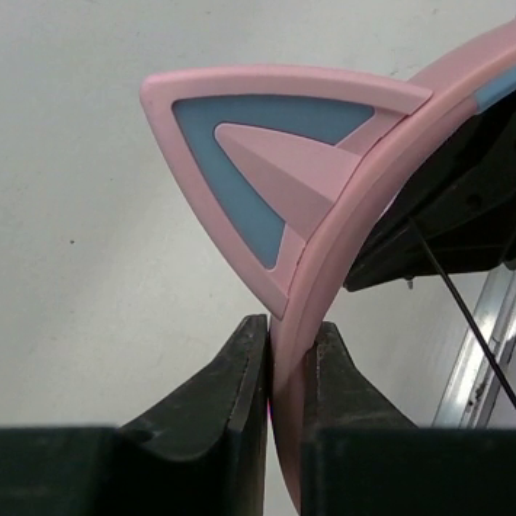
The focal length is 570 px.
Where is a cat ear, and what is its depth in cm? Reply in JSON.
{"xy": [275, 156], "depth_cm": 10.7}
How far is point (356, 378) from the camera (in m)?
0.10
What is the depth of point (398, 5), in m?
0.54
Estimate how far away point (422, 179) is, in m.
0.26
